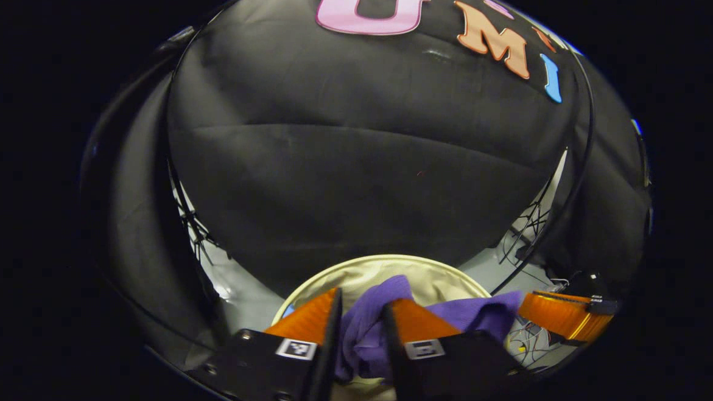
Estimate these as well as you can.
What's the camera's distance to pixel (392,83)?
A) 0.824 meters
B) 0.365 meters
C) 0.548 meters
B
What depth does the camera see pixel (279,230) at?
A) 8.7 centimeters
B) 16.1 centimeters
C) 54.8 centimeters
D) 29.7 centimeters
C
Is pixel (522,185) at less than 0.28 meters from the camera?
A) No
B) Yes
A
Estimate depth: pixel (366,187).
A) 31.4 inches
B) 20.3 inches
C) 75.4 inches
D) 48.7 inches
B
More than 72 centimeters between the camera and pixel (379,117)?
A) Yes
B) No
B
